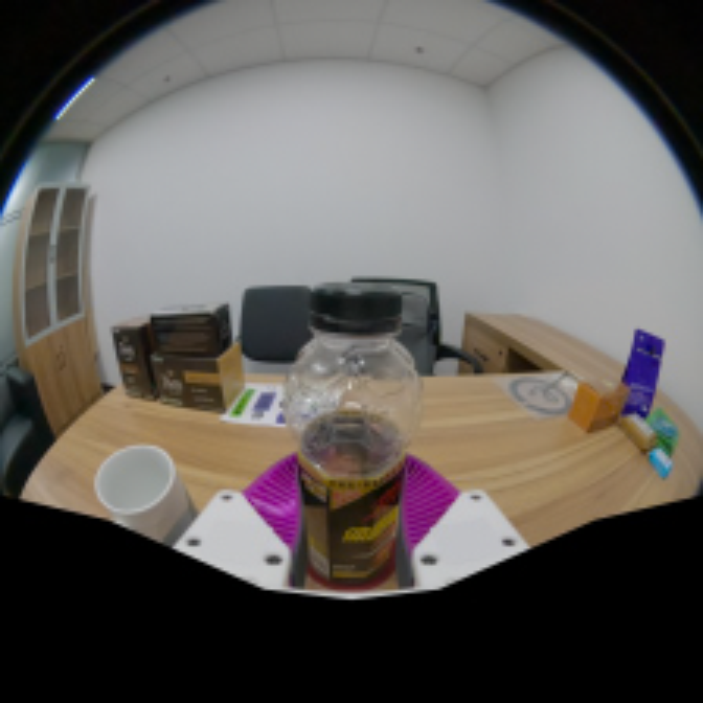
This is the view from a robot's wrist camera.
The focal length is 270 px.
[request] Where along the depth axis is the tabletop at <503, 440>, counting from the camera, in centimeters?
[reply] 35.6 cm
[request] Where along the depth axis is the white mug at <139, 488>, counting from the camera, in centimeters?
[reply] 17.8 cm
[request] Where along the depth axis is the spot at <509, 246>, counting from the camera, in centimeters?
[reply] 151.8 cm
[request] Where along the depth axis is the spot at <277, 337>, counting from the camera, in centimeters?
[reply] 133.6 cm
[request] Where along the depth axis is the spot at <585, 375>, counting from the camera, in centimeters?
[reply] 57.5 cm
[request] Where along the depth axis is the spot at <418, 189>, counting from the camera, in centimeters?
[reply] 144.5 cm
